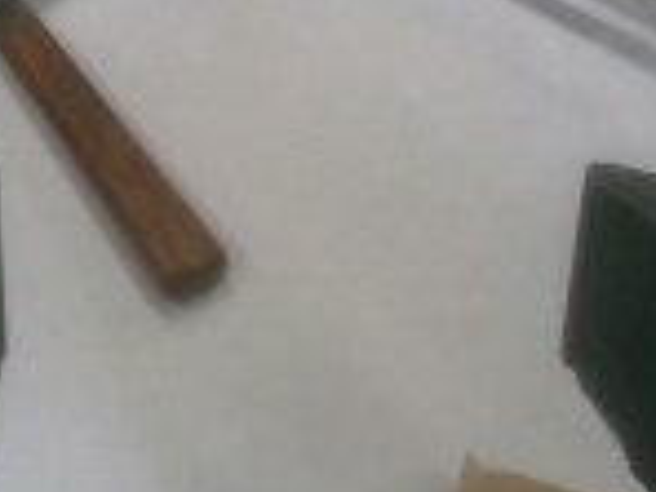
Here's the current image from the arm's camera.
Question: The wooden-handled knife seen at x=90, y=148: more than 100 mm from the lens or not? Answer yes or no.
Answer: yes

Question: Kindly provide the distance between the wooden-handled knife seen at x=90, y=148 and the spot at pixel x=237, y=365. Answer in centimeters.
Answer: 6.2 cm

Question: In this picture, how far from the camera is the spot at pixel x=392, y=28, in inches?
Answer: 10.0 in

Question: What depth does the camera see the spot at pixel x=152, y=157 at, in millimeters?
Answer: 232 mm

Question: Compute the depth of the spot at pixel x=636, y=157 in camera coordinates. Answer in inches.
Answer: 9.0 in

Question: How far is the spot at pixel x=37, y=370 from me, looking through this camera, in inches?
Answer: 7.9 in

